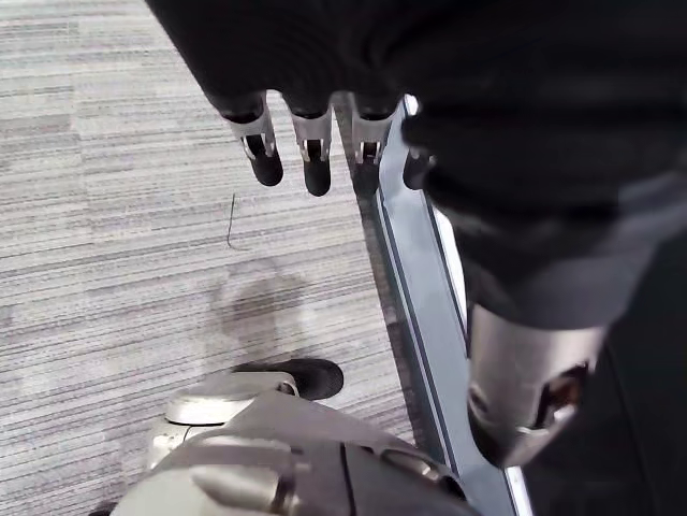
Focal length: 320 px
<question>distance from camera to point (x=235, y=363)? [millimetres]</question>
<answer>531 mm.</answer>
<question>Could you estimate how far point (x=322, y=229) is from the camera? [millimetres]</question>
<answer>609 mm.</answer>
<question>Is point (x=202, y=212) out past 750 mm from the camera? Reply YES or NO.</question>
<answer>NO.</answer>
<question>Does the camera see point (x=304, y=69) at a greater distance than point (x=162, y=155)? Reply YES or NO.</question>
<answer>NO.</answer>
